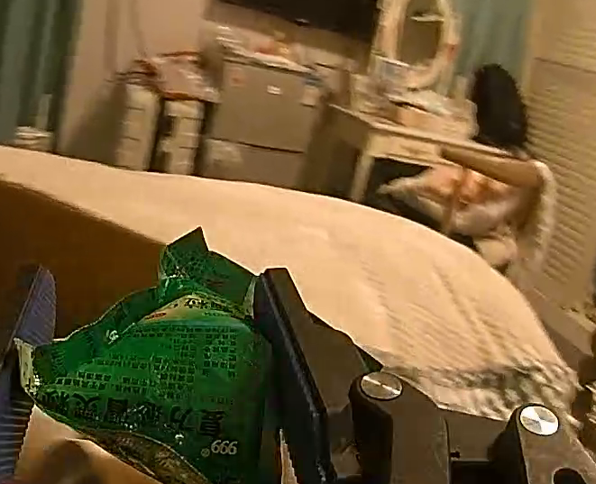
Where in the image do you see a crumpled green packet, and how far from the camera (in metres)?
(174, 379), 0.094 metres

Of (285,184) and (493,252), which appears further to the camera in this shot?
(285,184)

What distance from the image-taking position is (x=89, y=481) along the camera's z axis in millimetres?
230

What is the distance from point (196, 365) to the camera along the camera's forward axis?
9.6cm

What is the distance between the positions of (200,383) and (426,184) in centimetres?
193.3

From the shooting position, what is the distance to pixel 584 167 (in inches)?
94.07

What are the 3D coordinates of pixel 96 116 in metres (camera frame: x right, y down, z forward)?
(-0.817, -0.505, 2.104)

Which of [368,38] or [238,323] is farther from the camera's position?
[368,38]

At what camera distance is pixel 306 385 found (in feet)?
0.283

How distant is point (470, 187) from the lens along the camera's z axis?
1.843m

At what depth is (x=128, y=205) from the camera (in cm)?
58.6

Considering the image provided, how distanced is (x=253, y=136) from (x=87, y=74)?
28.62 inches

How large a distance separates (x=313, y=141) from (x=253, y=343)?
7.577 ft

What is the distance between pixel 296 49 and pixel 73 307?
212.9 centimetres

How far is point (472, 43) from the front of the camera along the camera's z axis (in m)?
2.560

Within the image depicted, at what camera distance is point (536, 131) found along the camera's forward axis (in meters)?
2.665

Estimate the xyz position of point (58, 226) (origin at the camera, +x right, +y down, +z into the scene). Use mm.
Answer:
(-153, -7, 334)

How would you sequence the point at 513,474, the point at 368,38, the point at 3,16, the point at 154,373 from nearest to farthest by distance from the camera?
the point at 513,474 < the point at 154,373 < the point at 3,16 < the point at 368,38
